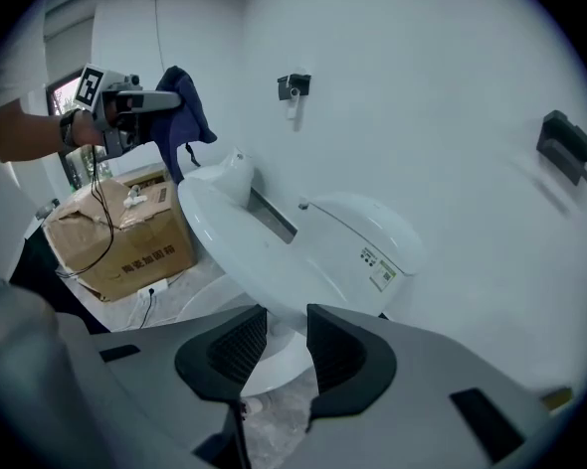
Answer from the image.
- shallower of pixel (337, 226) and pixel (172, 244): pixel (337, 226)
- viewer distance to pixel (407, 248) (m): 0.29
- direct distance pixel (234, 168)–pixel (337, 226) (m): 1.01
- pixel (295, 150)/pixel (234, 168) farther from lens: pixel (234, 168)
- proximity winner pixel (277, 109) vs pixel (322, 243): pixel (322, 243)
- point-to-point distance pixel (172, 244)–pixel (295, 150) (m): 0.94
